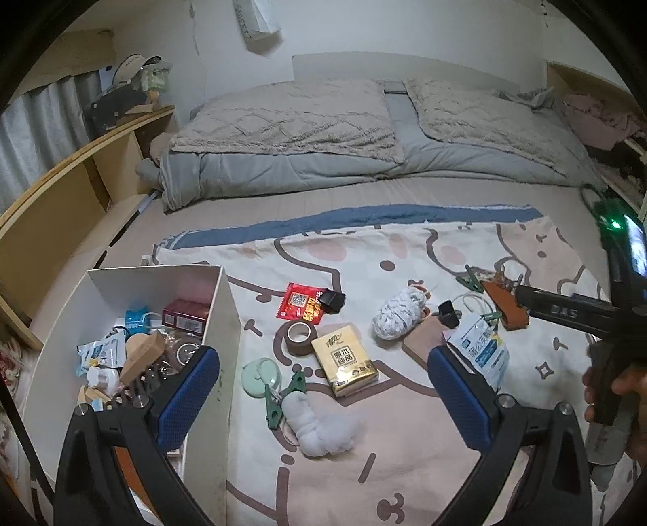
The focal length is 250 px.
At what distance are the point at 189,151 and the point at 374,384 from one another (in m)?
0.726

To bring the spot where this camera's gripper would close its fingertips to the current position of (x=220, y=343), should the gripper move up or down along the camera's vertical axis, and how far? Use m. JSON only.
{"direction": "down", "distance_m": 0.038}

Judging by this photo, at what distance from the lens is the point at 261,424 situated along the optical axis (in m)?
0.246

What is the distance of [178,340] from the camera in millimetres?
261

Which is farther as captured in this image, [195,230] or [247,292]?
[195,230]

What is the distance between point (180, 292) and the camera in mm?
324

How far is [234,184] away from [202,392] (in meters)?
0.657

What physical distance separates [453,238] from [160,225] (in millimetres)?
717

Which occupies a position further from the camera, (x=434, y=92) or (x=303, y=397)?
(x=434, y=92)

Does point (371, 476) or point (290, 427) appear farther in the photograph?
point (290, 427)

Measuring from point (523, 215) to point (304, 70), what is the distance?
37.22 inches

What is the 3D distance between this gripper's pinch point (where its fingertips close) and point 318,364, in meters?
0.185

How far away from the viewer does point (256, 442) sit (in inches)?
9.06

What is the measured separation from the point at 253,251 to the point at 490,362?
416mm

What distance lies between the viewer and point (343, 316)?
1.142 feet

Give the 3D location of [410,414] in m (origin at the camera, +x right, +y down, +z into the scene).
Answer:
(0.100, 0.154, 0.237)

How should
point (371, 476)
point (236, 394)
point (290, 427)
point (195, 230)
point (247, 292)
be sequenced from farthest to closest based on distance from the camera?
point (195, 230), point (247, 292), point (236, 394), point (290, 427), point (371, 476)

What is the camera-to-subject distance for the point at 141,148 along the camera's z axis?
74.7 centimetres

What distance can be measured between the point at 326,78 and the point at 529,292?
3.390 feet

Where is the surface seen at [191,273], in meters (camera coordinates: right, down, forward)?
(-0.173, -0.006, 0.301)

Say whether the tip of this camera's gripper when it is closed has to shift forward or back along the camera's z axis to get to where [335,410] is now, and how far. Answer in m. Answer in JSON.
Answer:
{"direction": "forward", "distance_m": 0.123}

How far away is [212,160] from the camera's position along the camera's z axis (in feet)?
1.962

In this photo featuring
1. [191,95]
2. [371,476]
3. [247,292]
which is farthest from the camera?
[191,95]

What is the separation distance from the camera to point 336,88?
686mm

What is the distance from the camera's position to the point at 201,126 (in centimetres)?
59.0

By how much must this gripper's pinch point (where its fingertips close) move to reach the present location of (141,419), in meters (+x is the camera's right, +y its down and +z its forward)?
(-0.056, 0.010, -0.077)

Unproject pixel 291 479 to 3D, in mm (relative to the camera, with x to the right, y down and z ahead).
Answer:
(-31, 210, 197)
